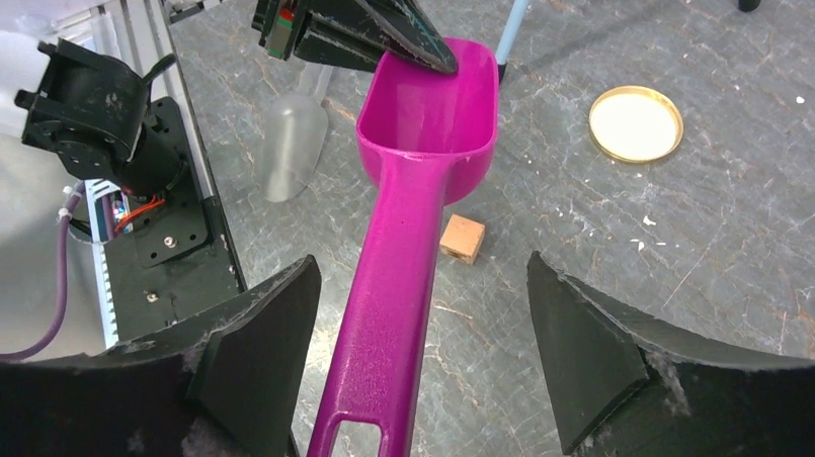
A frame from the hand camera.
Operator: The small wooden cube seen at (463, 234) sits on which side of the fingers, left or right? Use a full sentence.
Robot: Measured against the claw, the small wooden cube seen at (463, 234) lies right.
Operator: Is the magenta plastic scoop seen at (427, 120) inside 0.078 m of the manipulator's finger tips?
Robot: No.
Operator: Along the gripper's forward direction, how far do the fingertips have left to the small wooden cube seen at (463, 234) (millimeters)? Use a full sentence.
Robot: The approach-axis offset between the TCP and the small wooden cube seen at (463, 234) is 140 mm.
